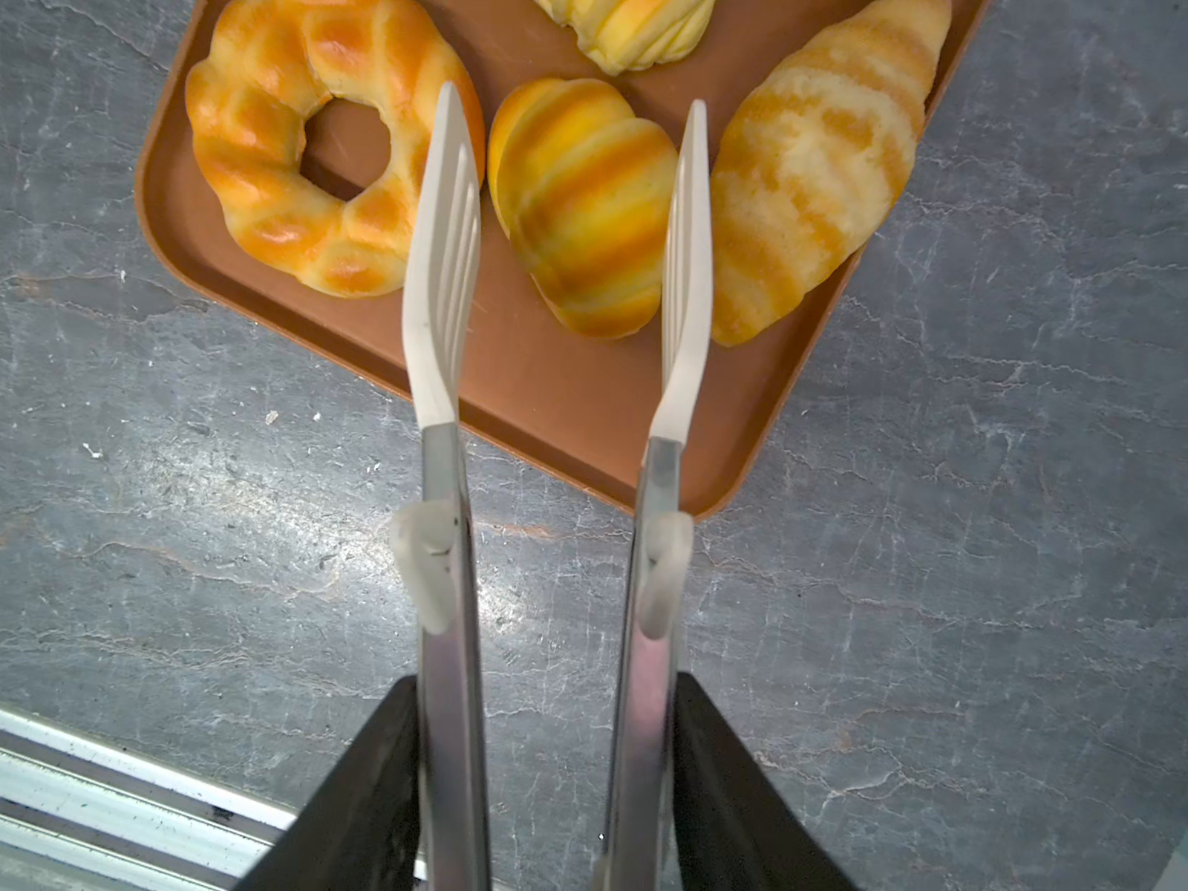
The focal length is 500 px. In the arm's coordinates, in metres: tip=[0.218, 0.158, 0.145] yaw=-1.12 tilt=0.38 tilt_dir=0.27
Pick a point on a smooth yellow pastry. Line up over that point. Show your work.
Smooth yellow pastry: pixel (632, 35)
Spot straight below the gripper: (521, 516)
Gap right in the picture ≈ 0.039 m
Gap up in the picture ≈ 0.173 m
Picture right, in the arm's axes = (cos(yaw), sin(yaw)) = (cos(-1.12), sin(-1.12)) = (0.436, -0.900)
Picture up, in the arm's axes = (-sin(yaw), cos(yaw)) = (0.900, 0.436)
Move = gap right × picture right + gap up × picture up = 0.039 × (0.436, -0.900) + 0.173 × (0.900, 0.436) = (0.173, 0.040) m
New position = tip + move = (0.218, 0.158) + (0.173, 0.040) = (0.391, 0.198) m
Distance to move = √(0.173² + 0.040²) = 0.178 m
Lined up before moving (within 0.02 m)? 0.178 ≥ 0.02, so no
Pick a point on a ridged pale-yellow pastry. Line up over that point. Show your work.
Ridged pale-yellow pastry: pixel (820, 134)
Spot straight below the gripper: (521, 516)
Gap right in the picture ≈ 0.103 m
Gap up in the picture ≈ 0.137 m
Picture right, in the arm's axes = (cos(yaw), sin(yaw)) = (cos(-1.12), sin(-1.12)) = (0.436, -0.900)
Picture up, in the arm's axes = (-sin(yaw), cos(yaw)) = (0.900, 0.436)
Move = gap right × picture right + gap up × picture up = 0.103 × (0.436, -0.900) + 0.137 × (0.900, 0.436) = (0.168, -0.033) m
New position = tip + move = (0.218, 0.158) + (0.168, -0.033) = (0.386, 0.125) m
Distance to move = √(0.168² + (-0.033)²) = 0.171 m
Lined up before moving (within 0.02 m)? 0.171 ≥ 0.02, so no
